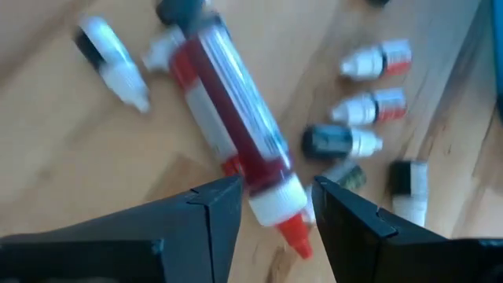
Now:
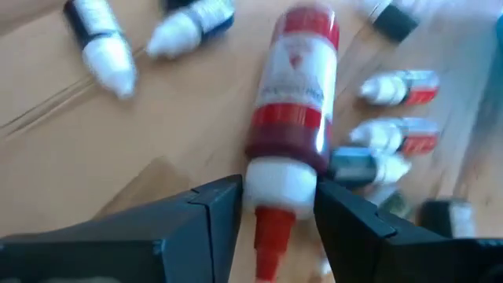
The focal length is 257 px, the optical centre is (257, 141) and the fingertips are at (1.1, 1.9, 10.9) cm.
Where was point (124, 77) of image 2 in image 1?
[140, 95]
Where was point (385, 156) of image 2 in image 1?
[360, 133]
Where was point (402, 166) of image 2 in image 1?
[373, 141]
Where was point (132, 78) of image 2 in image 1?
[146, 94]
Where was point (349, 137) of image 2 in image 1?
[331, 114]
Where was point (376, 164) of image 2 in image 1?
[352, 140]
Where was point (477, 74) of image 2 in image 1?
[457, 29]
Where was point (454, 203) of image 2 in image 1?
[414, 164]
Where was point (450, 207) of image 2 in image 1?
[411, 167]
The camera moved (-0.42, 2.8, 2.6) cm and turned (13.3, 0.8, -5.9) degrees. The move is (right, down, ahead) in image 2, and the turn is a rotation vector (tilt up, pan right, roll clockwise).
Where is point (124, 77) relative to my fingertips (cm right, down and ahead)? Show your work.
In image 1: (140, 95)
Lens distortion: small
Corrected for the turn = (140, 95) rotated by (-13.3, -0.8, 5.9) degrees = (140, 143)
Parallax in y = 143 - 77 = 66 px
Pixels from centre = 143 - 141 = 2 px
Depth = (focal length × move down - pixels from centre × move ahead) / parallax = (257 × 2.8 - 2 × 2.6) / 66 = (719.6 - 5.2) / 66 = 714.4 / 66 = 10.8 cm
Right of the camera = (x - centre x) × depth / focal length = (124 - 257) × 10.8 / 257 = -5.6 cm
Down from the camera = (y - centre y) × depth / focal length = (77 - 141) × 10.8 / 257 = -2.7 cm
From the fingertips = (right, down, depth) - fingertips = (-5.6, -2.7, 10.8) - (1.1, 1.9, 10.9) = (-6.7, -4.6, -0.1) cm
Between the fingers? no
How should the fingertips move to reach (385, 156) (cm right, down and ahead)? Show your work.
In image 1: (360, 133)
Lens distortion: small
Corrected for the turn = (360, 133) rotated by (-13.3, -0.8, 5.9) degrees = (356, 204)
Parallax in y = 204 - 156 = 48 px
Pixels from centre = 204 - 141 = 63 px
Depth = (focal length × move down - pixels from centre × move ahead) / parallax = (257 × 2.8 - 63 × 2.6) / 48 = (719.6 - 163.8) / 48 = 555.8 / 48 = 11.6 cm
Right of the camera = (x - centre x) × depth / focal length = (385 - 257) × 11.6 / 257 = 5.8 cm
Down from the camera = (y - centre y) × depth / focal length = (156 - 141) × 11.6 / 257 = 0.7 cm
From the fingertips = (right, down, depth) - fingertips = (5.8, 0.7, 11.6) - (1.1, 1.9, 10.9) = (4.7, -1.2, 0.7) cm
Between the fingers? maybe
